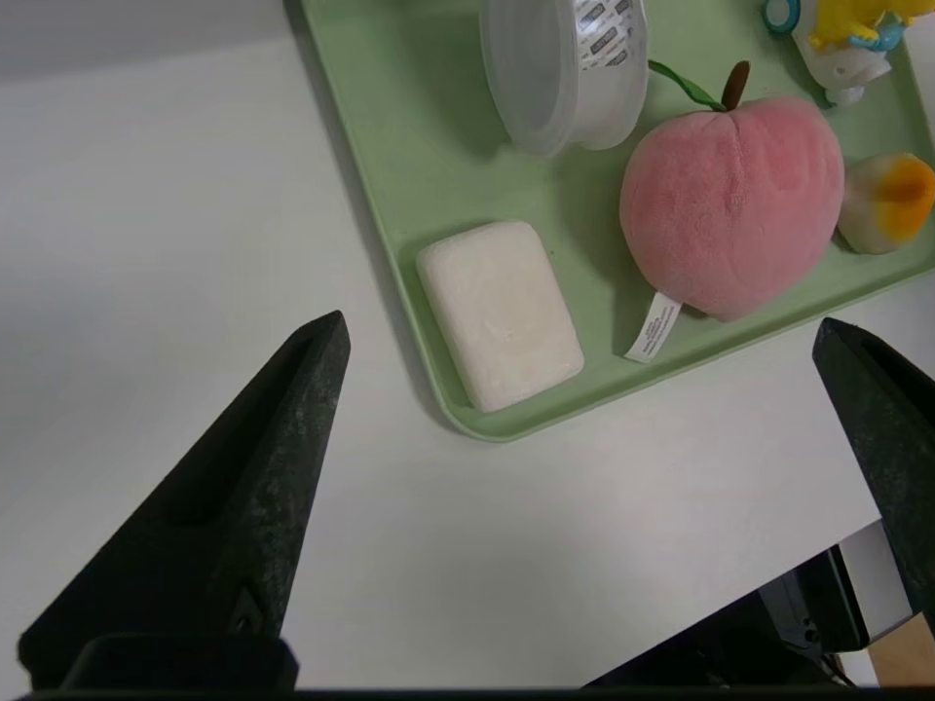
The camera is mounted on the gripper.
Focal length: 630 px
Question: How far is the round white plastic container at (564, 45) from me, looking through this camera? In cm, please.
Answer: 25.3 cm

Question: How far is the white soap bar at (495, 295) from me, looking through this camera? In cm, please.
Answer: 30.4 cm

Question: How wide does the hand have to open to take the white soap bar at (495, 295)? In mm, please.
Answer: 61 mm

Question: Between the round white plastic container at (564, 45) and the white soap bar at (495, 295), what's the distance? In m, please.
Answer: 0.114 m

